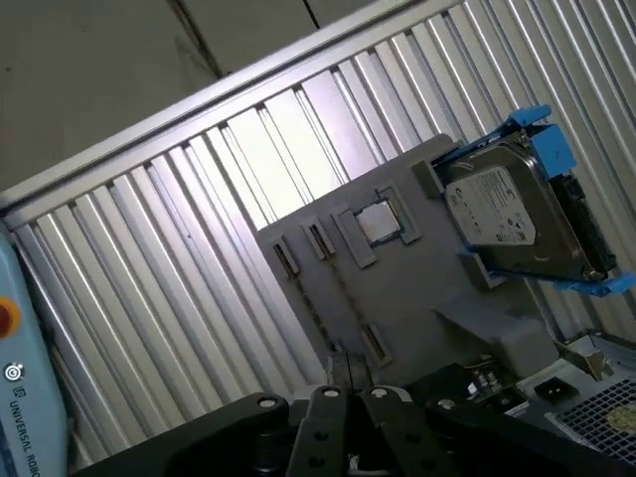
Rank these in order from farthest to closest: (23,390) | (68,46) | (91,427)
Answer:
(68,46)
(91,427)
(23,390)

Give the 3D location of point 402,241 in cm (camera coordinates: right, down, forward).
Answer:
(7.8, -0.1, 36.2)

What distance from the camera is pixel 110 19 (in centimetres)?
102.4

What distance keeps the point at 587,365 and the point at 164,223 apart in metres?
0.355

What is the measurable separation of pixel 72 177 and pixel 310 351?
278 millimetres

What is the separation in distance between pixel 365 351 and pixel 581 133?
0.976ft

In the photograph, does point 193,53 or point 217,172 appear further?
point 193,53

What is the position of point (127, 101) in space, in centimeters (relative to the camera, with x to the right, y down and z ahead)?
(-50.8, -37.5, 103.4)

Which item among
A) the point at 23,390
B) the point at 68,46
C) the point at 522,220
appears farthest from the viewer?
the point at 68,46

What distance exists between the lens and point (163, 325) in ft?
1.209

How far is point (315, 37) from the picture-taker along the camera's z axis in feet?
1.195

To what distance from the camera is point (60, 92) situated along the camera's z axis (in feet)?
3.368

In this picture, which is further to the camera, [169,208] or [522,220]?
[169,208]

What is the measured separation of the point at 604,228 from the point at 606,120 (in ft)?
0.343

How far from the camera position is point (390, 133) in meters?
0.374

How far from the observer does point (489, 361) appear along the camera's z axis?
0.330m

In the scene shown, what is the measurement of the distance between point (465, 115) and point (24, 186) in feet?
1.370

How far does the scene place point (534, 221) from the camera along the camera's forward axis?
0.814ft

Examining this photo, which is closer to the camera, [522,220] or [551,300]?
[522,220]

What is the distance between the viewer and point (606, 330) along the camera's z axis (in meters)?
0.384

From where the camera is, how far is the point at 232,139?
36.8cm

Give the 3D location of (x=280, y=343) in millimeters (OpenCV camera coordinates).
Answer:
(-36, 95, 372)

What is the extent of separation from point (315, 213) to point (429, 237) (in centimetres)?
10.9
